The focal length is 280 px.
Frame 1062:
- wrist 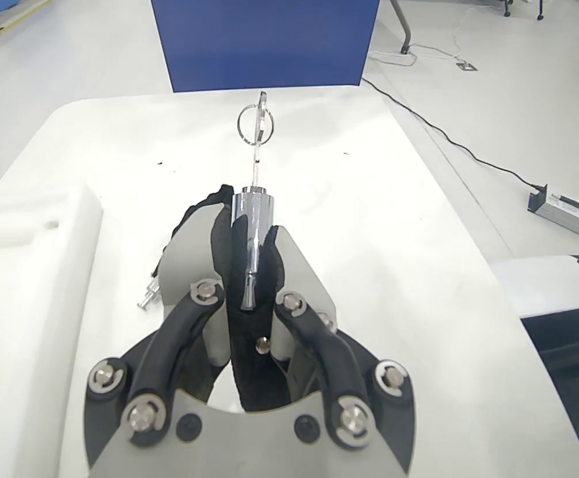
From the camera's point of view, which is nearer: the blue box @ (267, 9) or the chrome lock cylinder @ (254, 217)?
Going with the chrome lock cylinder.
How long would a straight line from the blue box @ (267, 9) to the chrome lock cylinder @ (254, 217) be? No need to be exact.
Close to 20 inches.
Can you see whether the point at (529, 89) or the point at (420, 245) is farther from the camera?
The point at (529, 89), it's more distant.
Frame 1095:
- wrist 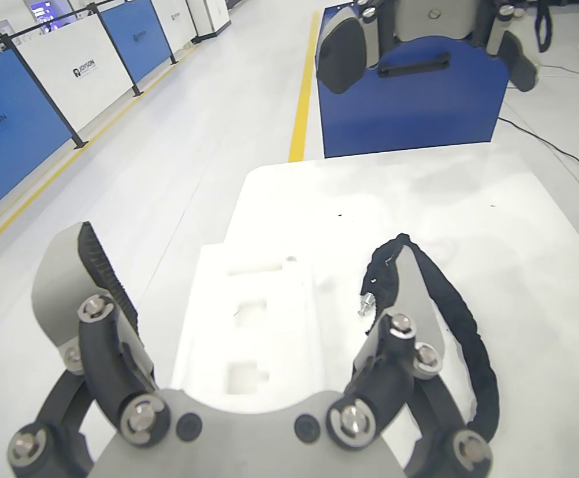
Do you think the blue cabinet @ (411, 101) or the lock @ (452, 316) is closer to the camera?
It's the lock.
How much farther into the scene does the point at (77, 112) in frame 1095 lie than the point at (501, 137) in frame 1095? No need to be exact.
Estimated 43 inches.
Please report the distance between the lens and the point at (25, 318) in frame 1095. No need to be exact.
Looks like 50 inches.
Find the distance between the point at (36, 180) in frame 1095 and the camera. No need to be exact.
96 inches, roughly.
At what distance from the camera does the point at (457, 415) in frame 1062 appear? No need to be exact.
8 inches from the camera.
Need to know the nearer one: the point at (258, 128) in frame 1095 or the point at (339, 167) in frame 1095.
It's the point at (339, 167) in frame 1095.
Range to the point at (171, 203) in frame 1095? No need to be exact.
Looks like 69 inches.
